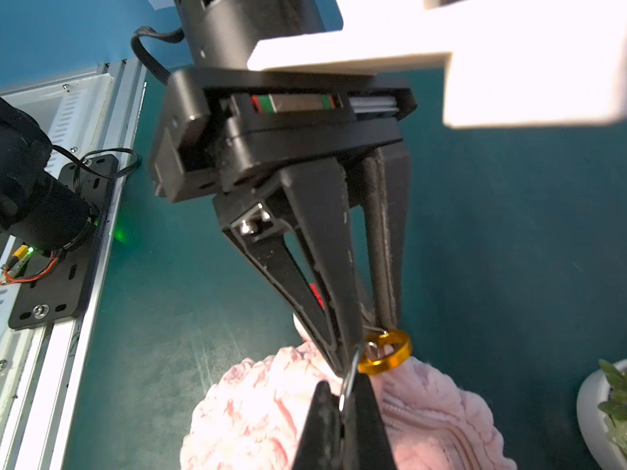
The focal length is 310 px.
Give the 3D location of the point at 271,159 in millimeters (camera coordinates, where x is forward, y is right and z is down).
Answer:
(93, -12, -21)

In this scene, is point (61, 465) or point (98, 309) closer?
point (61, 465)

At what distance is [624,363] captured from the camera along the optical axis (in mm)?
201

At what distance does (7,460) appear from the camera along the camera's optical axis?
27.0 centimetres

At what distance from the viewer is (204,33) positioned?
11.7 centimetres

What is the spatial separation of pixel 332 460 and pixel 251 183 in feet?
0.25

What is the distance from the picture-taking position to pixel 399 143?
12.1cm

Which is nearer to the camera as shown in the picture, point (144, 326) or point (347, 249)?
point (347, 249)

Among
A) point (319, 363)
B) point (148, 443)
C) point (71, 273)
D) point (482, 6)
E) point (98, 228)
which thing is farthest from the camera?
point (98, 228)

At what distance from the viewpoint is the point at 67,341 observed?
31.4 centimetres

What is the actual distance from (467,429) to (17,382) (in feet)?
1.26

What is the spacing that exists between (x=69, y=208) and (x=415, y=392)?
37.9cm

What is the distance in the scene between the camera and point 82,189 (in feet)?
1.33

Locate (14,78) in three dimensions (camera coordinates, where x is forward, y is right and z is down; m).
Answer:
(0.557, -0.524, -0.256)

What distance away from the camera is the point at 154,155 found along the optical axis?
4.36 inches

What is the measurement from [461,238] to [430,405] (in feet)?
0.63

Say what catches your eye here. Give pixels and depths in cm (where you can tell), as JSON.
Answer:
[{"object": "gold carabiner", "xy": [386, 352], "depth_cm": 13.0}, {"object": "silver metal ring", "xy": [347, 376]}]

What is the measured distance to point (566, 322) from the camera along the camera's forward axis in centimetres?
25.0
